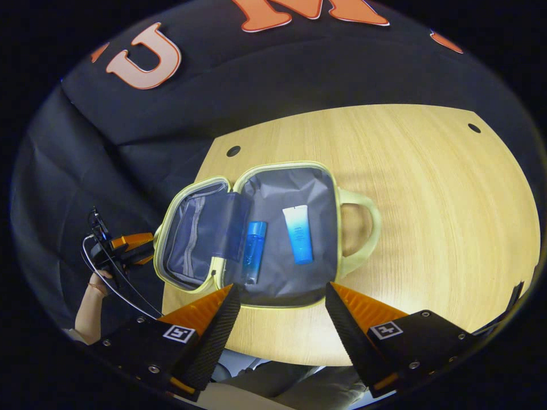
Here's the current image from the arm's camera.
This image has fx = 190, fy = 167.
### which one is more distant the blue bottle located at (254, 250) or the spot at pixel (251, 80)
the spot at pixel (251, 80)

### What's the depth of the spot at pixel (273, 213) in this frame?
approx. 39.0 centimeters

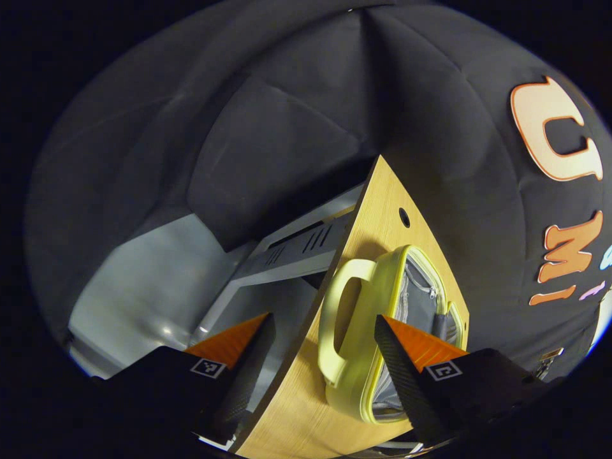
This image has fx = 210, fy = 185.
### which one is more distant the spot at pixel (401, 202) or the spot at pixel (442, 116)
the spot at pixel (401, 202)

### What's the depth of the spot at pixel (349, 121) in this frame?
approx. 46.2 centimeters

